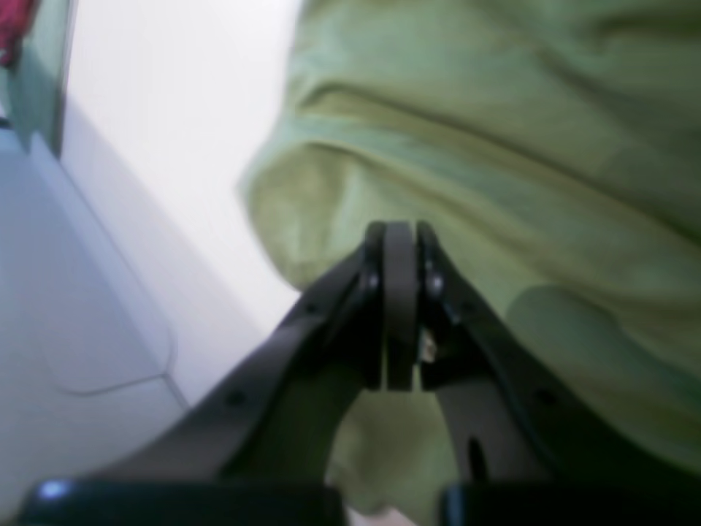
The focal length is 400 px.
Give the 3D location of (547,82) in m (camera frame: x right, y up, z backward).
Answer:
(0.088, 0.081, -0.169)

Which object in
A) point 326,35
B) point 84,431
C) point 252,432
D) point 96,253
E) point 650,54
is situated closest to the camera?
point 252,432

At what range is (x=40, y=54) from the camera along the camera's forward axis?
72.9cm

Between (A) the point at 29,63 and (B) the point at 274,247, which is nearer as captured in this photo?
(B) the point at 274,247

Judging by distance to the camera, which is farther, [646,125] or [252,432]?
[646,125]

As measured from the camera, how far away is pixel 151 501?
0.042 meters

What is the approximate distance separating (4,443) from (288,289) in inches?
11.50

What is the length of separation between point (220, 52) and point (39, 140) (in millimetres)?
602

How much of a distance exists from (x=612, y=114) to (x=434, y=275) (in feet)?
0.406

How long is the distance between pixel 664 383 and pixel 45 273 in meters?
0.669

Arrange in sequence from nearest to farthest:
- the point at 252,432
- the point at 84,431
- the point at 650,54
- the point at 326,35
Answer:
the point at 252,432 < the point at 650,54 < the point at 326,35 < the point at 84,431

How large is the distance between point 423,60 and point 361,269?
16.2 cm

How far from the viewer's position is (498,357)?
0.222 ft

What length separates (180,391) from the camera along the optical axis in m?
0.488

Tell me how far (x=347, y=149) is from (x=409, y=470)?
207 mm

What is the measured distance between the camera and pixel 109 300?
57.0 cm

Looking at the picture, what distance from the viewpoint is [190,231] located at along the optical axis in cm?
43.3

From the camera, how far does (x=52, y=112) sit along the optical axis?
720mm

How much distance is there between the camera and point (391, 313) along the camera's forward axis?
0.096 m

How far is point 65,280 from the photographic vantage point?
56.8 cm

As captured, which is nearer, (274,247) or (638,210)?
(638,210)

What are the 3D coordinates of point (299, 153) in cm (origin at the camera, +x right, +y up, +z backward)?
(-3.5, 7.6, -28.5)

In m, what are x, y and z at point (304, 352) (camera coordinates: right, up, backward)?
(-0.008, -0.017, -0.075)
